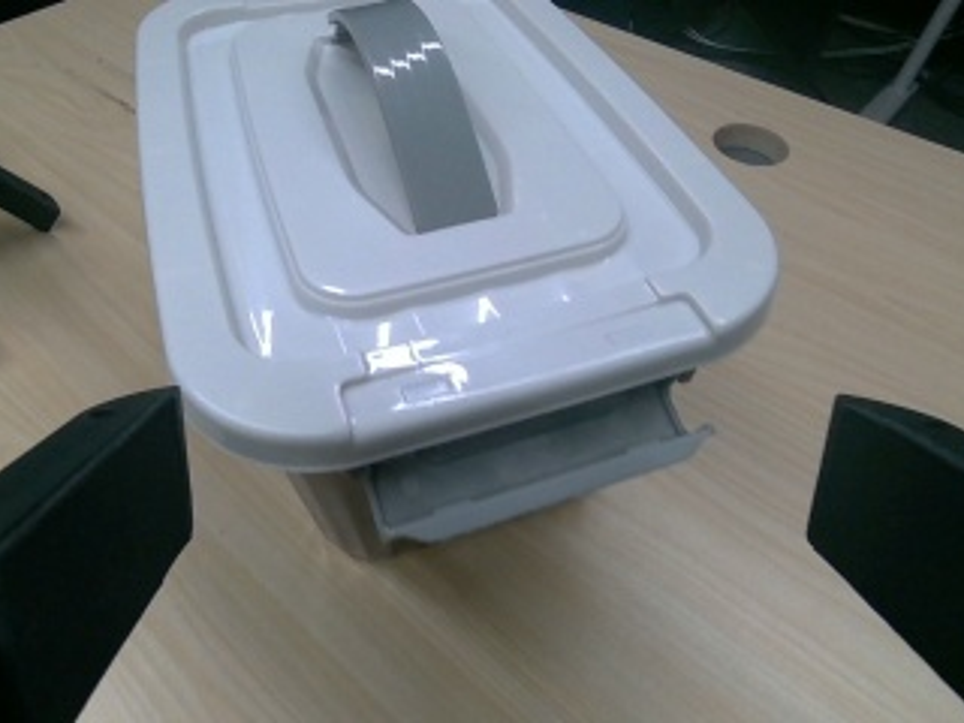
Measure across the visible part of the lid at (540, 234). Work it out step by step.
Actual size ≈ 17.3 cm
Endpoints: (149, 234), (769, 234)
Apparent size = 769 - 149 = 620 px
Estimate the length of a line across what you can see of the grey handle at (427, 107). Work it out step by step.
Actual size ≈ 2.4 cm
Endpoints: (386, 125), (461, 94)
Apparent size = √((461 - 386)² + (125 - 94)²) = 81 px
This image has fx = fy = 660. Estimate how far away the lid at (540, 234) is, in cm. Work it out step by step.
Distance from the camera = focal length × actual size / apparent size = 660 × 17.3 / 620 = 18.4 cm
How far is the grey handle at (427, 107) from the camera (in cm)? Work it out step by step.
Distance from the camera = focal length × actual size / apparent size = 660 × 2.4 / 81 = 19.6 cm
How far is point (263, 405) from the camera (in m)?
0.150
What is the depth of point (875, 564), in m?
0.077
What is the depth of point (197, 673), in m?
0.236
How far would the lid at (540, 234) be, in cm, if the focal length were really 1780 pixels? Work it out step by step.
Distance from the camera = focal length × actual size / apparent size = 1780 × 17.3 / 620 = 49.7 cm
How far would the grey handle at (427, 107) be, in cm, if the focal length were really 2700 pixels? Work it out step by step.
Distance from the camera = focal length × actual size / apparent size = 2700 × 2.4 / 81 = 80.0 cm
